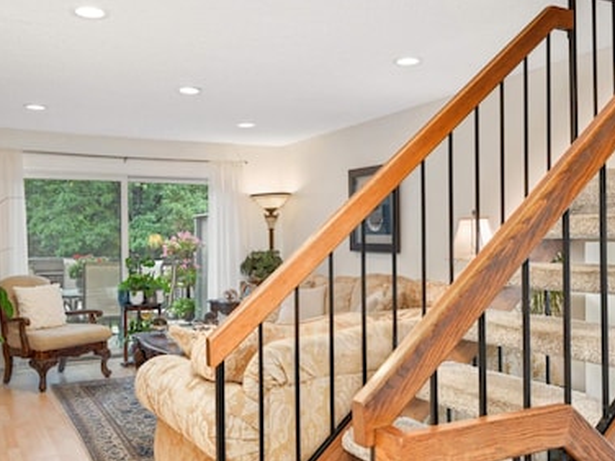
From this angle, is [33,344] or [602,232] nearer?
[602,232]

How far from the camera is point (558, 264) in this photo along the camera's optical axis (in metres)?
2.86

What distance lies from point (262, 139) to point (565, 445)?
224 inches

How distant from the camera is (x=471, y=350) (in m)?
2.60

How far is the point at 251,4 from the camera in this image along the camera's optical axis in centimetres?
298

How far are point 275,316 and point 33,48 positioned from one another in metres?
2.67

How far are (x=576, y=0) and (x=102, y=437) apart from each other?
11.6 ft

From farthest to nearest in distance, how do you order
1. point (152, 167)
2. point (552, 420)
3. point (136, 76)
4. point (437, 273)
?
point (152, 167)
point (437, 273)
point (136, 76)
point (552, 420)

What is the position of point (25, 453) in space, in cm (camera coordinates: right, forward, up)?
(-161, 382, -127)

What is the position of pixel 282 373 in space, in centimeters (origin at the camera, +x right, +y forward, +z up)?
(-9, 247, -53)

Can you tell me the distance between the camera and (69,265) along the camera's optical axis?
659cm

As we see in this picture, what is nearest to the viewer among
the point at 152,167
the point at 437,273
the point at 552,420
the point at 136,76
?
the point at 552,420

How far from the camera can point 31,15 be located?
309 cm

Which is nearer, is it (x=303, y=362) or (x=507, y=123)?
(x=303, y=362)

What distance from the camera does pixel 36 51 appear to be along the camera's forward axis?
3.68 meters

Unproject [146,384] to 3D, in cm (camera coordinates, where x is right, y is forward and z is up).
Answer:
(-76, 315, -73)

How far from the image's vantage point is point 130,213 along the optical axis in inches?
269

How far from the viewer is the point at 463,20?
323 cm

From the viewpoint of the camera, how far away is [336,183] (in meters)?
6.31

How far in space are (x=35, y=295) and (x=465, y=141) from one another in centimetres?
369

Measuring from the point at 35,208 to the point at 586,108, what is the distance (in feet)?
16.2

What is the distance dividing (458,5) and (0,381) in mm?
4845

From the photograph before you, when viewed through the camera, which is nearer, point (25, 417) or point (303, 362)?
point (303, 362)
